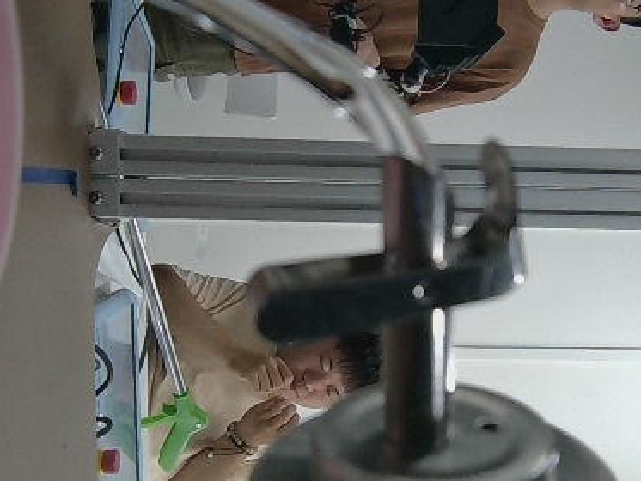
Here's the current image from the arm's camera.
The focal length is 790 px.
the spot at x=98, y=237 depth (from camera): 610 mm
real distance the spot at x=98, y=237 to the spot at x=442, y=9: 773 mm
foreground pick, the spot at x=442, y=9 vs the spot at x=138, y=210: The spot at x=138, y=210
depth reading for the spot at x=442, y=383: 161 mm
